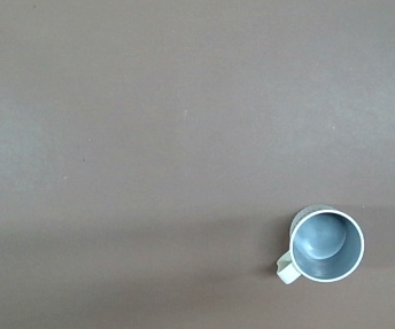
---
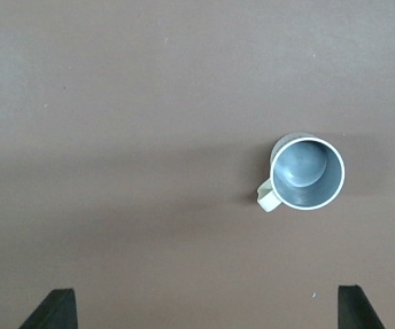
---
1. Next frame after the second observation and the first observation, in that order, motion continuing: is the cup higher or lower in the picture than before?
Lower.
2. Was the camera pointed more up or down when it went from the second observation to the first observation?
Up.
